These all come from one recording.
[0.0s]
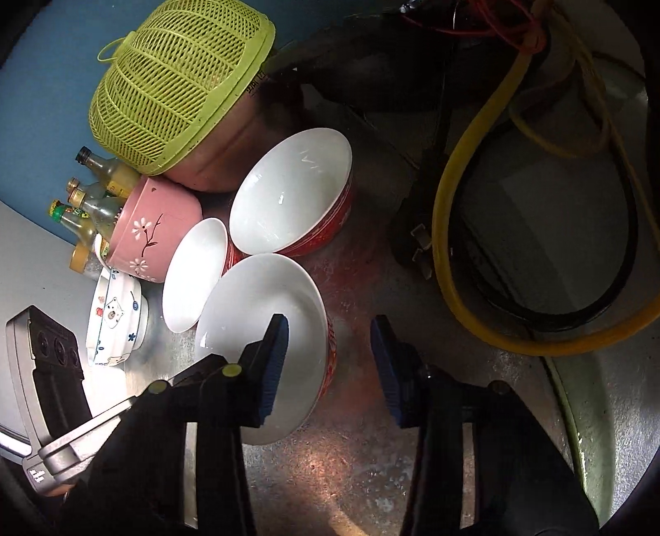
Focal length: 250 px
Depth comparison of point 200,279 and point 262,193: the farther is point 200,279.
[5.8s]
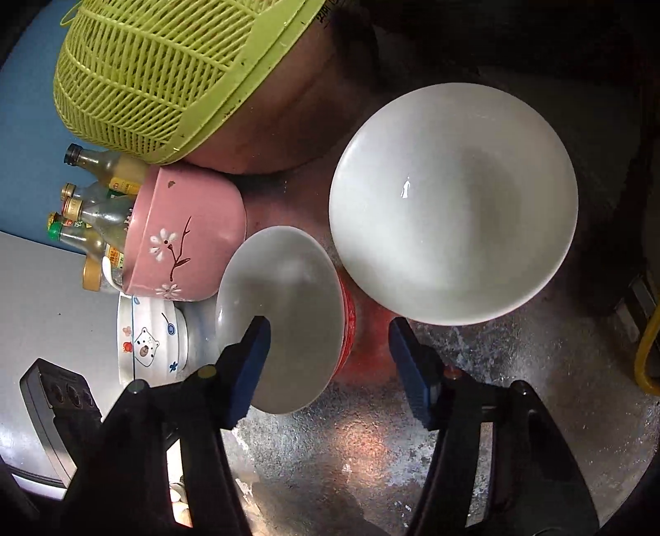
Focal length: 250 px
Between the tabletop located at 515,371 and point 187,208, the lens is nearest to the tabletop located at 515,371.
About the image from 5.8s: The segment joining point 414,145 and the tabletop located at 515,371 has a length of 126mm.
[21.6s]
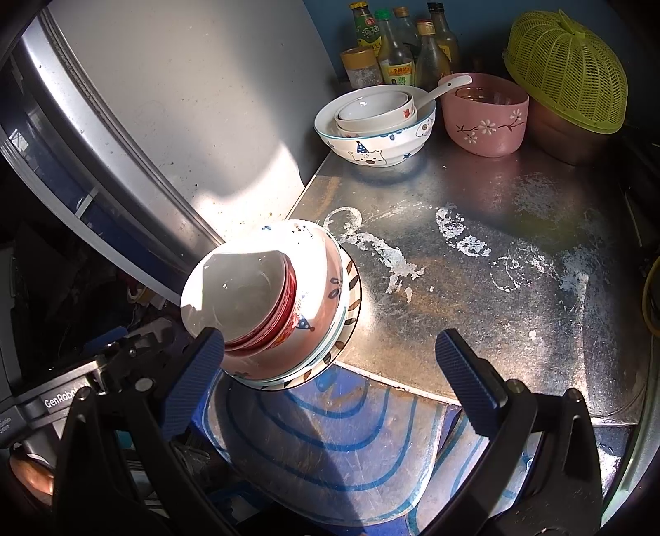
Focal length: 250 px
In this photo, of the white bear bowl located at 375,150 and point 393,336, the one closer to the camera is point 393,336.
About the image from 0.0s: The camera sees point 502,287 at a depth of 114mm.
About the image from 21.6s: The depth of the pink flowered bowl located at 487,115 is 253mm.
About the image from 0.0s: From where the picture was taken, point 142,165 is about 207mm away.
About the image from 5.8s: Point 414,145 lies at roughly 113mm from the camera.
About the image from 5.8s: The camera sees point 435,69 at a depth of 148mm.
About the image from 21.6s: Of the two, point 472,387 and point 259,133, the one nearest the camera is point 472,387.
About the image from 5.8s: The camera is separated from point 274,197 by 235mm.
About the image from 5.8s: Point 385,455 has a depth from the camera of 122mm.
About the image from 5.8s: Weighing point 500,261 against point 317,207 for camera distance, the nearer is point 500,261.
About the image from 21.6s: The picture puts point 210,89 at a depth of 273mm.
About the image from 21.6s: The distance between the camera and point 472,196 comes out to 301mm.
